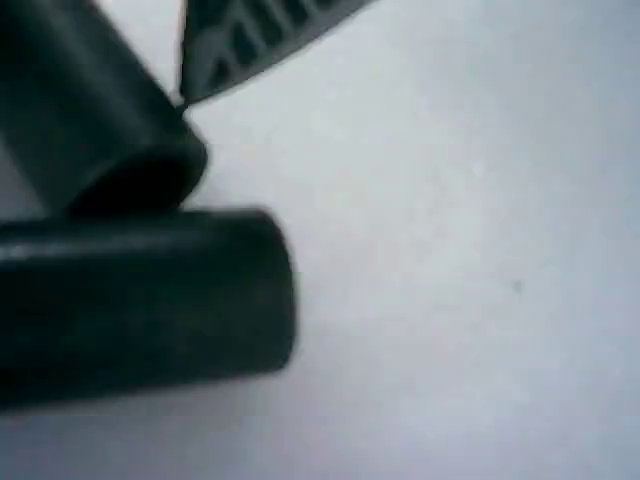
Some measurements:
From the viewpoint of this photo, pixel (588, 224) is 0.14m away.
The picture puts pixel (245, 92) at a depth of 0.12m.
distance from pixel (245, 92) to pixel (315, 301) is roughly 0.07m
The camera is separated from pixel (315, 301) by 0.15m.
